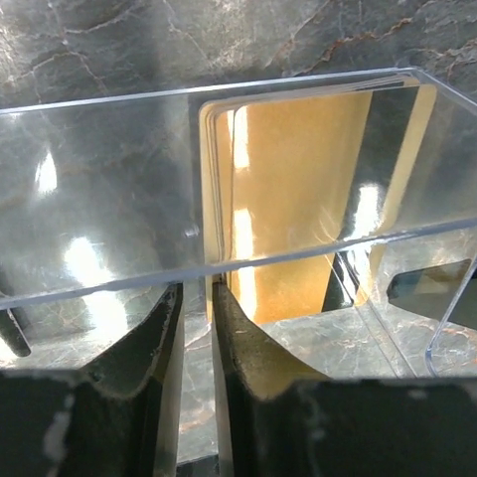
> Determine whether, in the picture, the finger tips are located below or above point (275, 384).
Above
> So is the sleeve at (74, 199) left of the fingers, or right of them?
Left
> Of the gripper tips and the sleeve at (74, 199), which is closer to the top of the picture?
The sleeve at (74, 199)
